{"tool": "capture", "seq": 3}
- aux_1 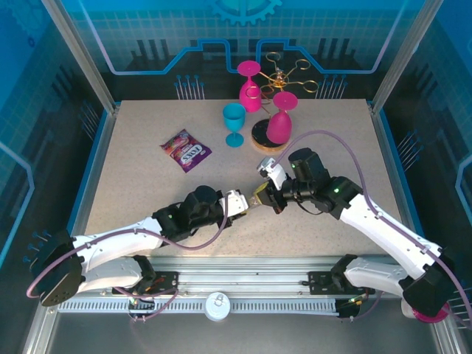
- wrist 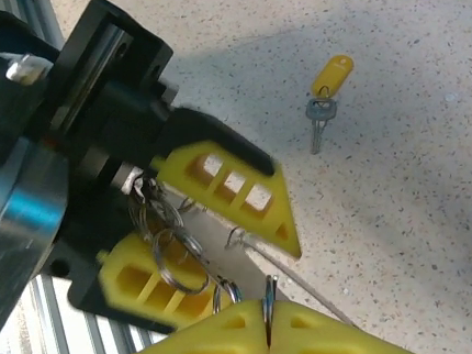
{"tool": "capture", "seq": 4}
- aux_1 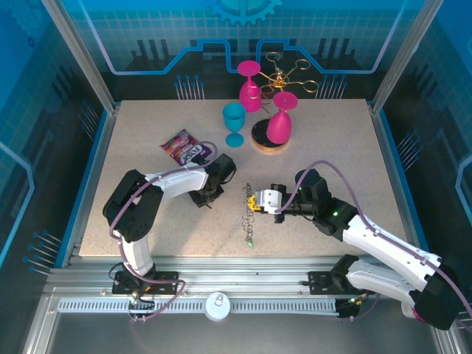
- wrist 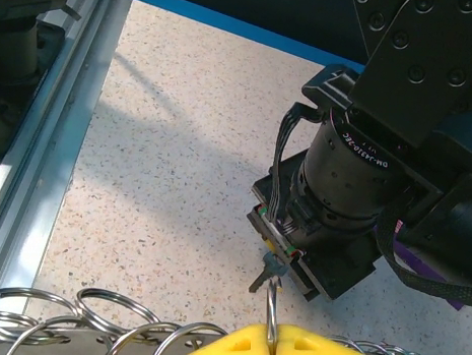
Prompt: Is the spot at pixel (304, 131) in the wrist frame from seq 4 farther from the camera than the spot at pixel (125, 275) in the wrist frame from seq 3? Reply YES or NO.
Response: YES

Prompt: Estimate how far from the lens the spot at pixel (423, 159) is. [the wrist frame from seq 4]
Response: ~16 cm

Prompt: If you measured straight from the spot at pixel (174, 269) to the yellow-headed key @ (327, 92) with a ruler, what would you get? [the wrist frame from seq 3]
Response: ~26 cm

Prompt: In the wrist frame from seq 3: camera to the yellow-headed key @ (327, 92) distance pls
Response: ~37 cm

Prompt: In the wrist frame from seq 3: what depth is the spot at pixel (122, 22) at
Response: ~13 cm

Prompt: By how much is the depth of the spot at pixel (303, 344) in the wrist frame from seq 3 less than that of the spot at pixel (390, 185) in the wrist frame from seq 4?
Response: 11 cm

